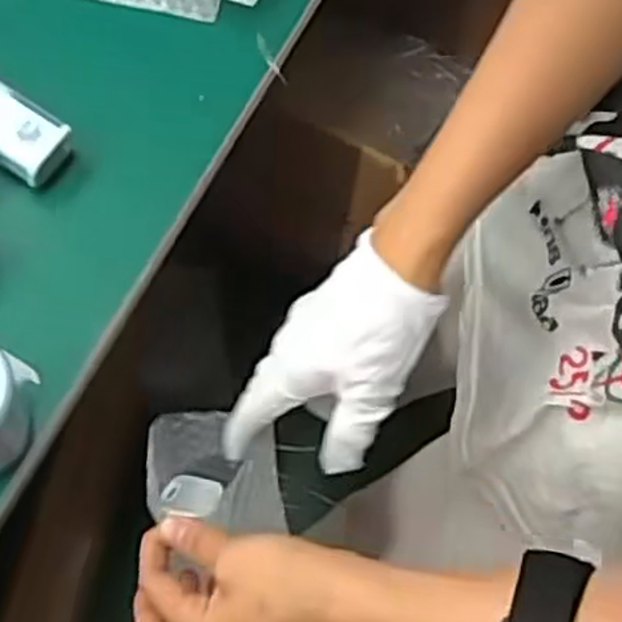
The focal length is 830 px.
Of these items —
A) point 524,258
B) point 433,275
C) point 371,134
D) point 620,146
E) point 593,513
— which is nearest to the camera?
point 620,146

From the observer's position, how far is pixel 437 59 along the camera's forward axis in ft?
4.313

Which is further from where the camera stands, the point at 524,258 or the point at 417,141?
the point at 417,141

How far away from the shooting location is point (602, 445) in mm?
440

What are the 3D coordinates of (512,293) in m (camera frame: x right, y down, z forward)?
(0.119, -0.013, 0.521)

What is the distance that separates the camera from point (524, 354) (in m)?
0.498

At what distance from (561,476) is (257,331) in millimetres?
689

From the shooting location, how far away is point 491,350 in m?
0.530

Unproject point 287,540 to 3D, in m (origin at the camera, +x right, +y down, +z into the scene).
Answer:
(-0.013, 0.104, 0.405)

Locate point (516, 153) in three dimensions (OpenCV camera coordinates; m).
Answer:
(0.095, -0.075, 0.396)

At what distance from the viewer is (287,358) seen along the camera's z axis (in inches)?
17.44

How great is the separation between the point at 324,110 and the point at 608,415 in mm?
826

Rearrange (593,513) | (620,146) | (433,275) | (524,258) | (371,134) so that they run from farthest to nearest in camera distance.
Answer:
(371,134) → (524,258) → (593,513) → (433,275) → (620,146)

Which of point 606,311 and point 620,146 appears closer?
point 620,146

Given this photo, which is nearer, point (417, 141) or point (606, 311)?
point (606, 311)

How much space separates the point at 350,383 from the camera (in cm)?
42.0

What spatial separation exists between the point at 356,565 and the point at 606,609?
0.330 feet

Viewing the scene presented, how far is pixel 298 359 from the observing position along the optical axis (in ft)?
1.428

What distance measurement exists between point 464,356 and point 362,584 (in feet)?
0.667

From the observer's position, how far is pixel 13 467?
0.422 meters

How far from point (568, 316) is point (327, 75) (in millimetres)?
833

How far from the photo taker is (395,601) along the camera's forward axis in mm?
387

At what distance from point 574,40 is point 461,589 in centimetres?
24.3
